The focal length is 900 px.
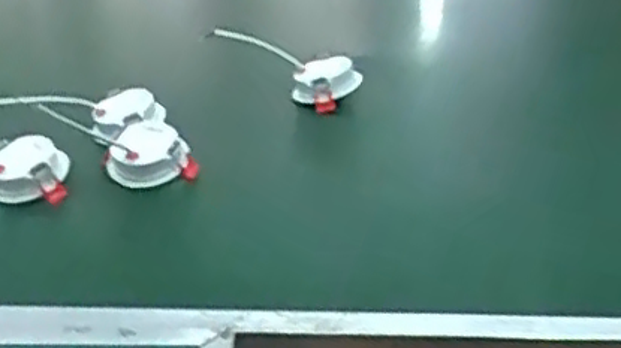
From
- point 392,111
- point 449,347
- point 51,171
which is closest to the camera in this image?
point 449,347

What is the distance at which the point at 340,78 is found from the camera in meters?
0.947

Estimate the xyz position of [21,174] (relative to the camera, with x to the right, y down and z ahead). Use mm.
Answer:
(-250, 0, 766)

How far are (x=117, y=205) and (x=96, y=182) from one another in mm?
27

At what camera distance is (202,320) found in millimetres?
601

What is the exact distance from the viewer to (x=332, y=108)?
36.23 inches

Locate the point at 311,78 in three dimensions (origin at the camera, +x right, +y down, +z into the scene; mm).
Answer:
(1, -102, 961)

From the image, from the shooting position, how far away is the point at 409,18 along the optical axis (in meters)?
2.003

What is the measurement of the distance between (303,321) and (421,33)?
1505mm

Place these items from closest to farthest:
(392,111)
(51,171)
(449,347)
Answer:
(449,347) < (51,171) < (392,111)

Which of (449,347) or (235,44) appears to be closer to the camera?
(449,347)

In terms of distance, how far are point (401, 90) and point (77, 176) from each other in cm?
34.3

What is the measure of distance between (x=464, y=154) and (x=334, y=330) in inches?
17.08

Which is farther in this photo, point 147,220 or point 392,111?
point 392,111

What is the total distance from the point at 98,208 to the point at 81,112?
0.424ft

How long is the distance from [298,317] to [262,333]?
0.027 metres

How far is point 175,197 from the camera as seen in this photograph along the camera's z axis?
2.670ft

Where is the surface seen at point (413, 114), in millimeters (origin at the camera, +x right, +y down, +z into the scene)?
(105, -61, 924)

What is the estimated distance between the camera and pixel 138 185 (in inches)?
31.03

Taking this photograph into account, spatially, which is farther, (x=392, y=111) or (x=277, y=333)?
(x=392, y=111)

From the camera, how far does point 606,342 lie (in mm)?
586

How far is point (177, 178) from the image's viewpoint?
0.794 meters

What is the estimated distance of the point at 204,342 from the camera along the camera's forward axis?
582 mm
